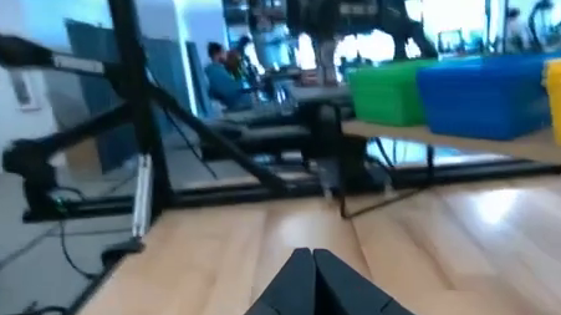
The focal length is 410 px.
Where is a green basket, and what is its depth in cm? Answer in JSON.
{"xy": [387, 102], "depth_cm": 50.2}
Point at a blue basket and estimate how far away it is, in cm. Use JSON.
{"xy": [484, 92], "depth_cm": 38.1}
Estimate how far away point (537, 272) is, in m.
0.427
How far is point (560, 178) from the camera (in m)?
0.690
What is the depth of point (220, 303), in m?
0.439
